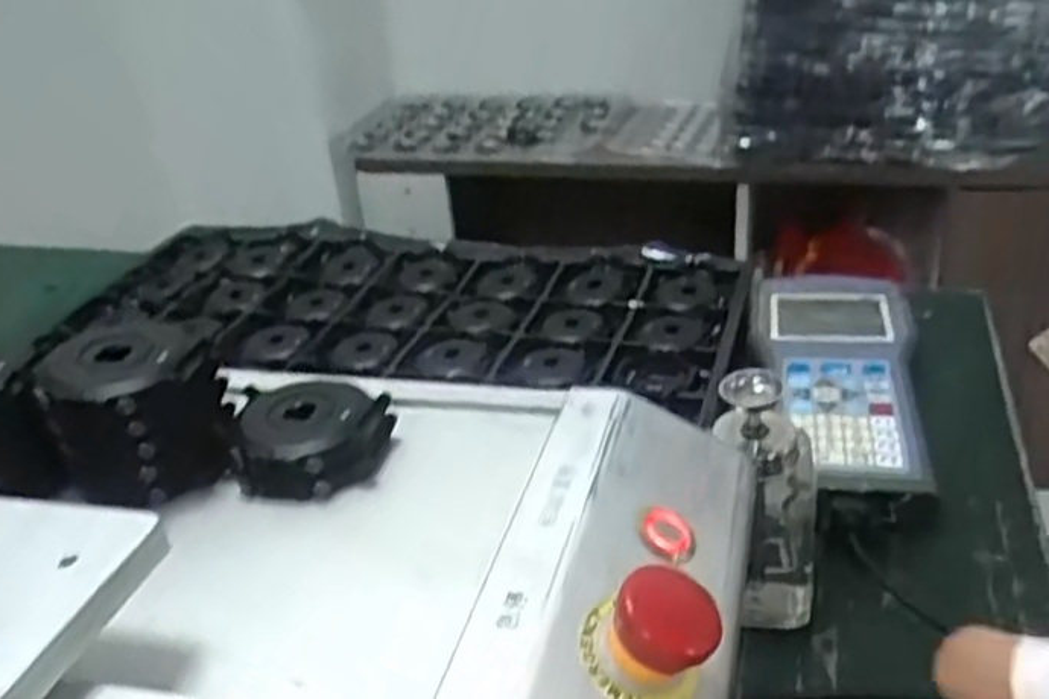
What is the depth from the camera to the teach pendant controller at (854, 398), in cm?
57.3
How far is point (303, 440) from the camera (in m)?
0.318
